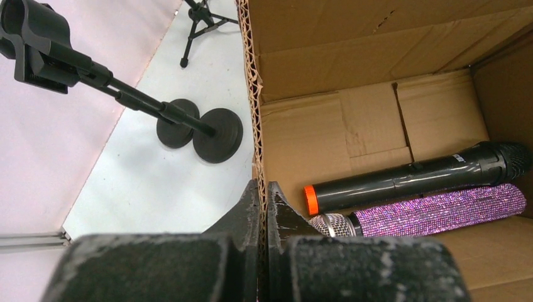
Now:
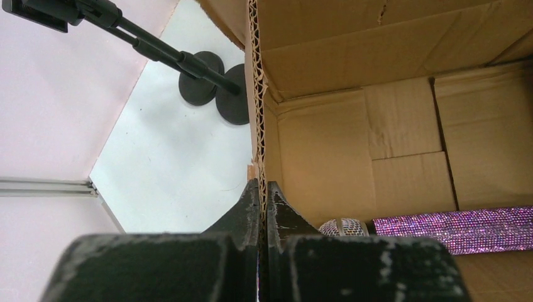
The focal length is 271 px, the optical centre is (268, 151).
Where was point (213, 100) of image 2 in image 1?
[190, 142]
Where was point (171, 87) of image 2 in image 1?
[149, 132]
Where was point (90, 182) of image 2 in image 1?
[63, 233]
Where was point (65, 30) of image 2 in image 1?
[65, 92]
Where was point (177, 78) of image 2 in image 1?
[155, 124]
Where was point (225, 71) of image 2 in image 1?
[201, 116]
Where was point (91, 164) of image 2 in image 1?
[64, 214]
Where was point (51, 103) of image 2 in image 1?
[25, 155]
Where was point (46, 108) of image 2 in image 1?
[20, 160]
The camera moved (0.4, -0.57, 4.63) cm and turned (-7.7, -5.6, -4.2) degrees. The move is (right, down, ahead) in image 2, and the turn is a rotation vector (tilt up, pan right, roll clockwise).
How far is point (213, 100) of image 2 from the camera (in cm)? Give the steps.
Same point in image 1: (190, 142)
Lens distortion: small
Without the rotation = (190, 142) rotated by (7.7, 5.6, 4.2) degrees = (219, 101)
Parallax in x = 219 - 213 = 6 px, too small to triangulate
Estimated depth ≈ 52.3 cm
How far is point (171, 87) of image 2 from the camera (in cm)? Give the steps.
Same point in image 1: (149, 132)
Lens distortion: small
Without the rotation = (149, 132) rotated by (7.7, 5.6, 4.2) degrees = (180, 89)
Parallax in x = 180 - 171 = 9 px, too small to triangulate
Estimated depth ≈ 58.9 cm
